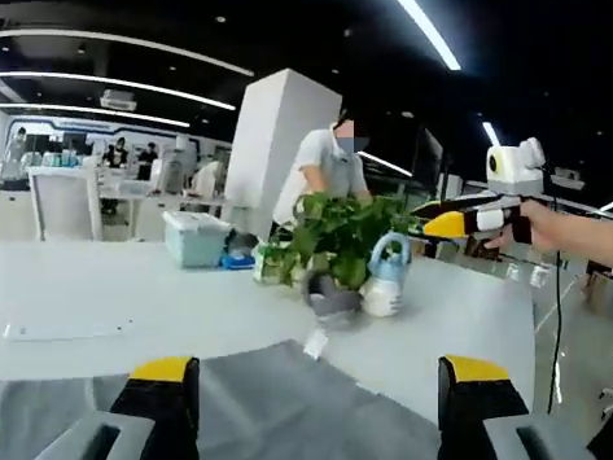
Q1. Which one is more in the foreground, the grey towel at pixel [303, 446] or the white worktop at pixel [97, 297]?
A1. grey towel

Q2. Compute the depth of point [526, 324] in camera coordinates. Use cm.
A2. 62.7

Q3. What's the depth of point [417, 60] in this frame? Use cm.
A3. 240.5

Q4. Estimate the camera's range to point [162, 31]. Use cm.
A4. 240.9

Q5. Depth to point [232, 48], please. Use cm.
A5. 286.6

